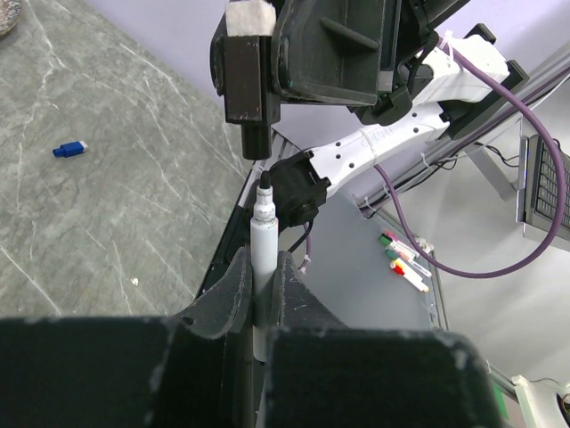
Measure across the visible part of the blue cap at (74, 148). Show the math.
Real size ~ 3.9 cm
Opposite edges: (53, 154), (86, 145)
Size in pixels = sqrt((86 - 53)**2 + (154 - 145)**2) = 34 px
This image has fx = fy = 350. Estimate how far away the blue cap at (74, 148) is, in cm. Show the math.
Depth = focal length * real size / size in pixels = 350 * 3.9 / 34 = 40.1 cm
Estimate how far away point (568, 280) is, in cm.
104.9
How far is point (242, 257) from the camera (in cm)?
12.8
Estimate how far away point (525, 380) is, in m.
0.79
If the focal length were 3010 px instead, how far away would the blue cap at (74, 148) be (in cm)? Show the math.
Depth = focal length * real size / size in pixels = 3010 * 3.9 / 34 = 345.3 cm
